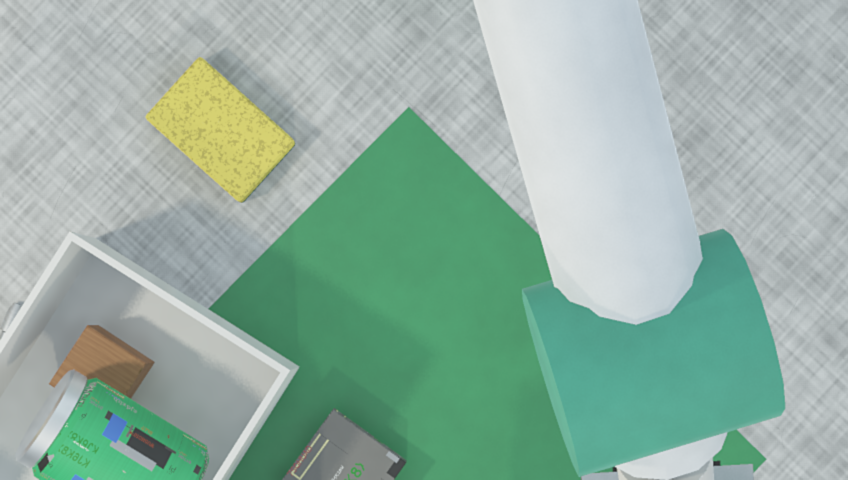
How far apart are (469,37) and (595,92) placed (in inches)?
25.85

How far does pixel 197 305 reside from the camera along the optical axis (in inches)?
64.06

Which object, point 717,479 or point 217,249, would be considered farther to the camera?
point 217,249

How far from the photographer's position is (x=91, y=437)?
1518 mm

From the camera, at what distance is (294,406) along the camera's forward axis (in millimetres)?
1664

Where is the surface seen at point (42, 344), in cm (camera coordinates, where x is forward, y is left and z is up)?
(166.2, 31.4, -8.6)

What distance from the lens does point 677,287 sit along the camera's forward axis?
3.499 ft

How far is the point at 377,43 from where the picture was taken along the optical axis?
1676 mm

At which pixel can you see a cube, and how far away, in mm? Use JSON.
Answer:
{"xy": [106, 361], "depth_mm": 1606}

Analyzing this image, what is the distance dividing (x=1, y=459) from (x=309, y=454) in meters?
0.255

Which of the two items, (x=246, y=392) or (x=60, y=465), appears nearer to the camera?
(x=60, y=465)

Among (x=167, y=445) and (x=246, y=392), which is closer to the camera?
(x=167, y=445)

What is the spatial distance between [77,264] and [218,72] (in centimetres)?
19.4

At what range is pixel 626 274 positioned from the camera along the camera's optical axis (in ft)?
3.468

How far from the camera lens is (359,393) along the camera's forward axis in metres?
1.664

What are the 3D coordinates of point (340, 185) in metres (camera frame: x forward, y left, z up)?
(1.671, 0.069, 0.045)

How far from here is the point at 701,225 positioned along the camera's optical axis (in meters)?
1.671

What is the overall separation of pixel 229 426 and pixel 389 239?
203 millimetres
